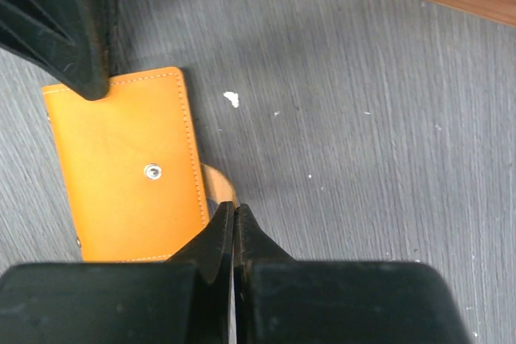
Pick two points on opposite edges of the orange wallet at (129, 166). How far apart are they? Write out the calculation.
Real span ≈ 7.4 cm
Edge pixels: (65, 182), (196, 151)
Span in pixels = √((196 - 65)² + (182 - 151)²) = 135 px
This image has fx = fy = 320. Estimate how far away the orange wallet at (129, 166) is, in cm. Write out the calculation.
Distance = focal length · real span / span in pixels = 320 · 7.4 / 135 = 17.5 cm
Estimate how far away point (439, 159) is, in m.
0.203
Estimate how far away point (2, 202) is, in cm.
18.8
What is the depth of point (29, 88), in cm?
17.3
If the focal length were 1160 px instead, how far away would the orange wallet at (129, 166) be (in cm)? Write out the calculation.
Distance = focal length · real span / span in pixels = 1160 · 7.4 / 135 = 63.6 cm
